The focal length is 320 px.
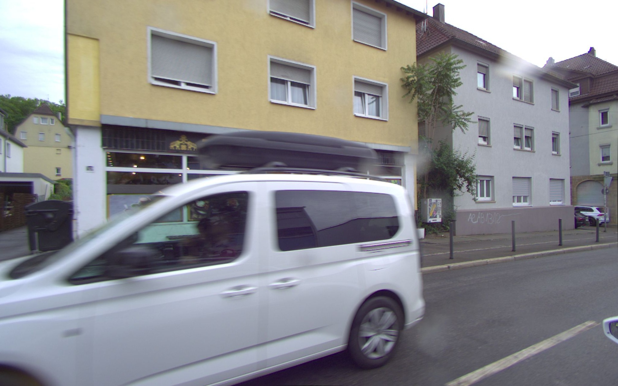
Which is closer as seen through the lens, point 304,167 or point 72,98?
point 304,167

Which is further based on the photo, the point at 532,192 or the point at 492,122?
the point at 532,192

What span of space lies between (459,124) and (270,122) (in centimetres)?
1040

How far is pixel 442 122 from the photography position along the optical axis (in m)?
13.3

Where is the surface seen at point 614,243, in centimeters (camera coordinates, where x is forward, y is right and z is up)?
(1229, 1177, -180)

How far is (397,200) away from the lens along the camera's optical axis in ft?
11.1

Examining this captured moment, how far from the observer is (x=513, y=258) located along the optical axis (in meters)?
8.59

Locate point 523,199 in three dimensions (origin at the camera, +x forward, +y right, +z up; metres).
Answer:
(19.35, 12.93, -0.27)

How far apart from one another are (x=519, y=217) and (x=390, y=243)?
62.9 feet

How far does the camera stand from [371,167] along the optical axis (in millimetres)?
3566

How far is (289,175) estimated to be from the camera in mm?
2800

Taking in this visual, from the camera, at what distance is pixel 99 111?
796 centimetres

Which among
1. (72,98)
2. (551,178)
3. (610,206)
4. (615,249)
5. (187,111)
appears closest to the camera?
(72,98)

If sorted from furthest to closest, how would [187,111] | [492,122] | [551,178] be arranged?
1. [551,178]
2. [492,122]
3. [187,111]

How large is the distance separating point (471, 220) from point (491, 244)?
5.45m

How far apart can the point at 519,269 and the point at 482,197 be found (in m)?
10.8

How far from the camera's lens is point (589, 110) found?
98.0 ft

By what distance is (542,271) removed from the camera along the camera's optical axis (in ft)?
23.0

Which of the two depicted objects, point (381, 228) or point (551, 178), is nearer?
point (381, 228)

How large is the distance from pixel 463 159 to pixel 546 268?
724 centimetres

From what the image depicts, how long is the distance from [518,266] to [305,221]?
7109 mm

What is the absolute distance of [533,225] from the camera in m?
19.3

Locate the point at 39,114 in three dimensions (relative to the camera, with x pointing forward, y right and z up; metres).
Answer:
(60.15, -51.62, 14.77)
